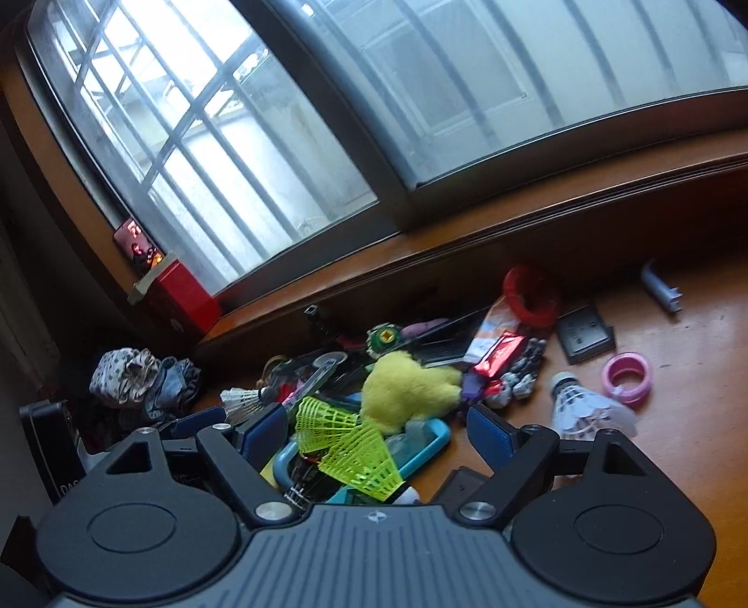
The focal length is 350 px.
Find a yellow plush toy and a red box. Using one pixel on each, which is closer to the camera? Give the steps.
Yellow plush toy: pixel (407, 388), depth ≈ 31.3 cm
Red box: pixel (182, 295), depth ≈ 73.1 cm
Comparison: 31.3 < 73.1
Closer to the camera: yellow plush toy
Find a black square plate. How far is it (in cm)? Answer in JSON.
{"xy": [585, 335], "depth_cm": 27.8}
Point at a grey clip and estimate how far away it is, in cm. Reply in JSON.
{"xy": [661, 285], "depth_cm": 24.2}
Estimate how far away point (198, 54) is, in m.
0.486
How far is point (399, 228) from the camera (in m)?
0.487
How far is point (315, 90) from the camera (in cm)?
37.5
